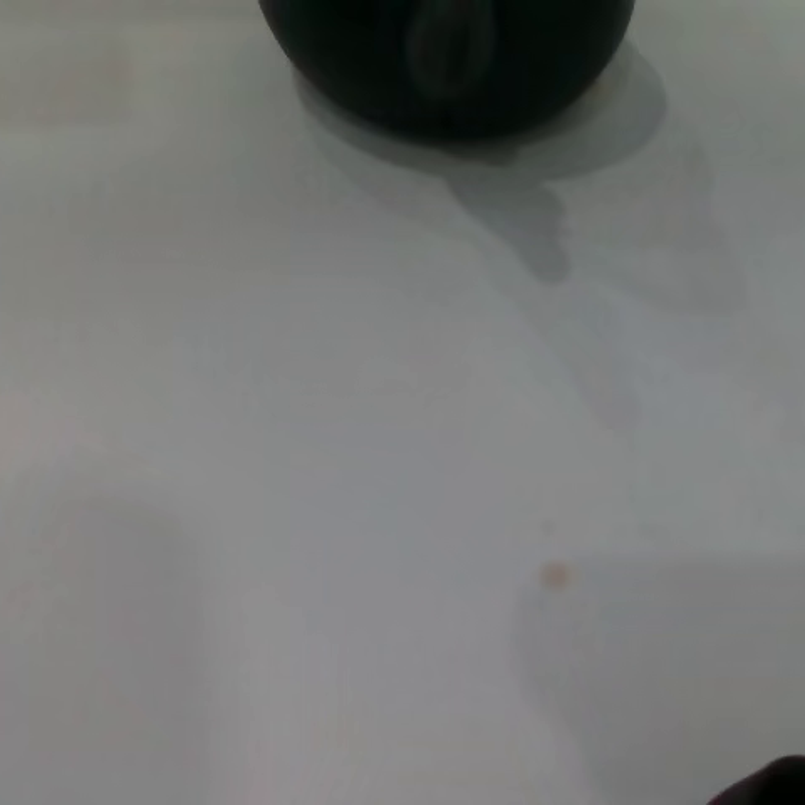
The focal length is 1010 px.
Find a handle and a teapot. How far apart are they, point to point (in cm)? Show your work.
Handle: at (450, 46), depth ~ 27.8 cm
Teapot: at (425, 67), depth ~ 29.2 cm
Difference across the image ~ 0.8 cm
Depth difference = 29.2 - 27.8 = 1.4 cm
Straight-line distance = sqrt(difference across the image**2 + depth difference**2) = sqrt(0.8**2 + 1.4**2) = 1.6 cm
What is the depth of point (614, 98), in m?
0.37
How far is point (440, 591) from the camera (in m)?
0.23
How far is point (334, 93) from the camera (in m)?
0.33
